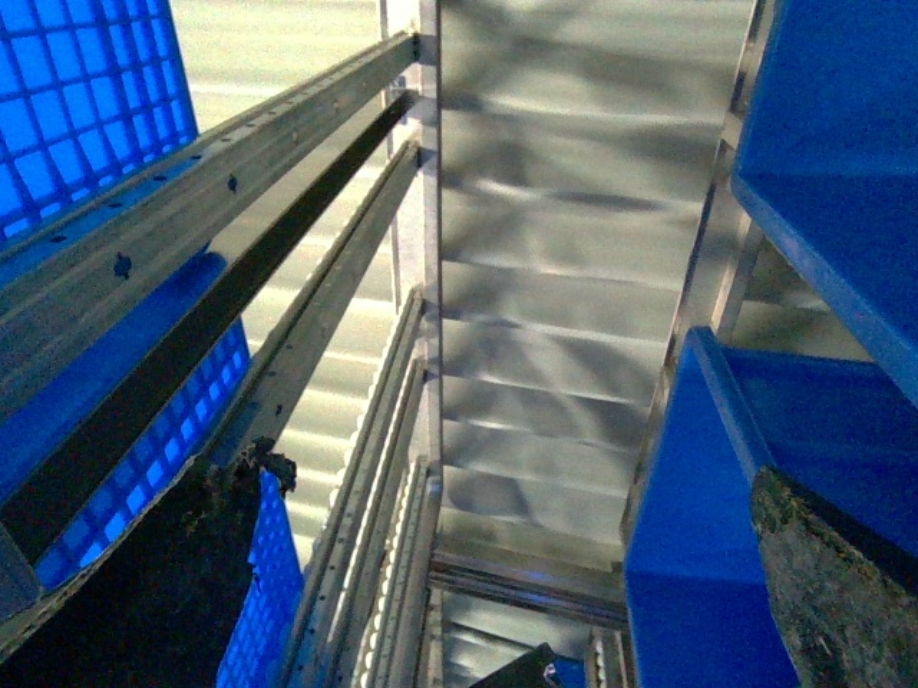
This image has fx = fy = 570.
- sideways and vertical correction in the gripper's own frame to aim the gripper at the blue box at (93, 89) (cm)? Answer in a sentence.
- It's 18.6 cm to the left and 4.2 cm up in the gripper's frame.
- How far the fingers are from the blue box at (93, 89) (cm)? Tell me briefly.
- 29.4 cm, roughly.
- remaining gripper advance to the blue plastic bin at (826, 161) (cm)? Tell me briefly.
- Around 34.2 cm forward.
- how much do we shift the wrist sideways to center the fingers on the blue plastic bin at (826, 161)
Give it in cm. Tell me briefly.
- Close to 25.3 cm to the right.
